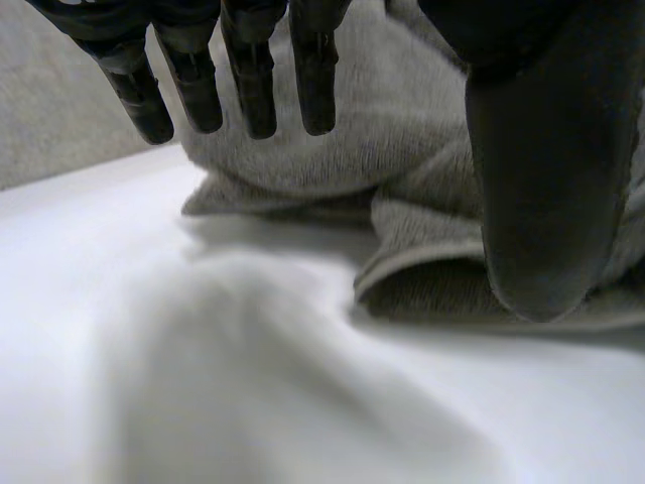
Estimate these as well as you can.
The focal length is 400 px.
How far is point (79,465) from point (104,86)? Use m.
It comes to 0.572 metres.

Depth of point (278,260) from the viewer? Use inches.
The depth is 10.2 inches.

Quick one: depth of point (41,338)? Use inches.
Maybe 8.7 inches.

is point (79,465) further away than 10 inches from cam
No

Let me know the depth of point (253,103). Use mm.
Around 142 millimetres.

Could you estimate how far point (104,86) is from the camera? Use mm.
Looks like 570 millimetres.

